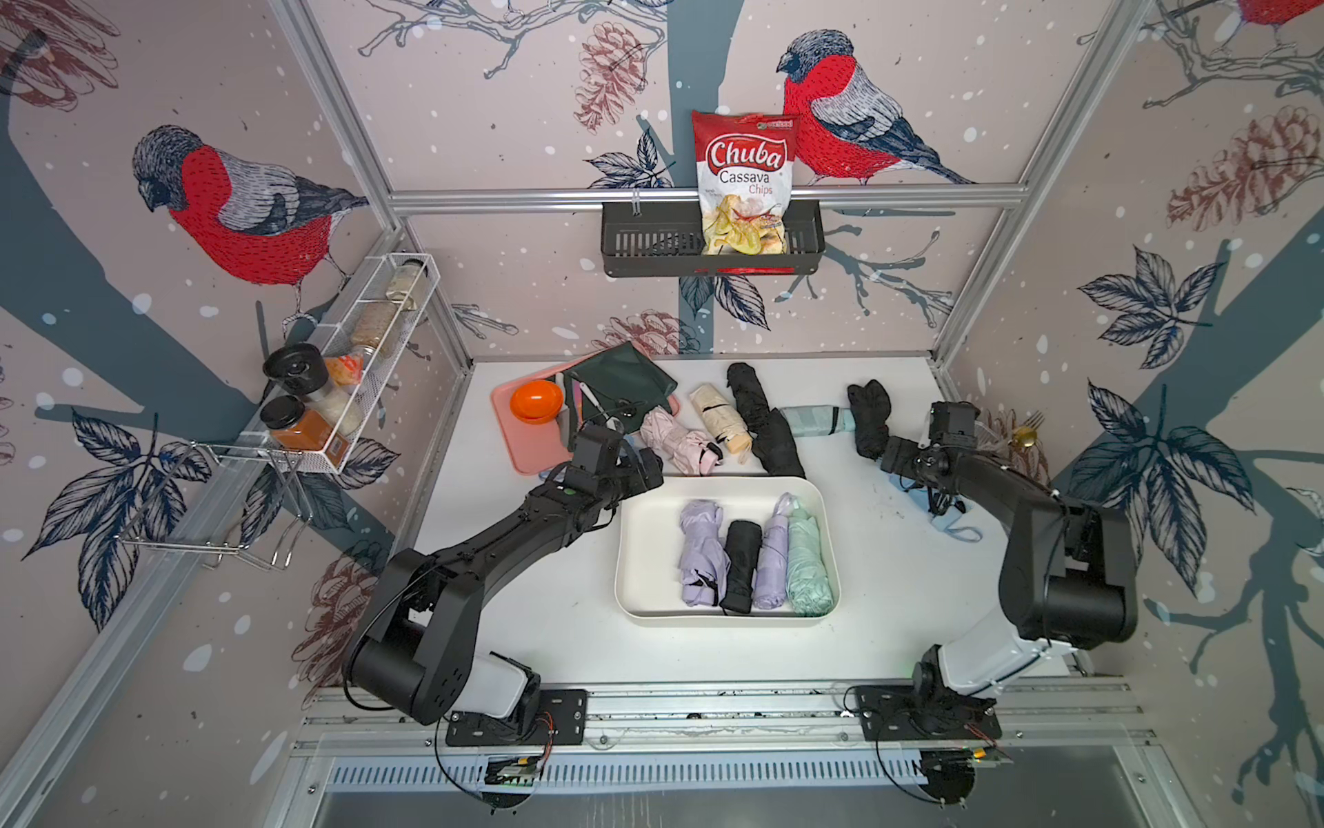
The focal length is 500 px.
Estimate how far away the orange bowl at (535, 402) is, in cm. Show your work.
Physical size ≈ 10.8 cm
Edge pixels: (509, 402), (561, 402)
Size in the image = 561 − 509 = 52 px
Depth = focal length × physical size / size in the image = 500 × 10.8 / 52 = 103.8 cm
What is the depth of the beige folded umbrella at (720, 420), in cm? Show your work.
Physical size ≈ 18.3 cm
Edge pixels: (695, 388), (746, 452)
Size in the image = √((746 − 695)² + (452 − 388)²) = 82 px
Depth = focal length × physical size / size in the image = 500 × 18.3 / 82 = 111.6 cm
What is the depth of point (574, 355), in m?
1.258
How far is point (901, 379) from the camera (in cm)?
121.3
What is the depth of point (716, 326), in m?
1.226
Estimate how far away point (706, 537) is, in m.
0.874
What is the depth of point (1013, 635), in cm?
51.5
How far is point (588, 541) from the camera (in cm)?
92.8
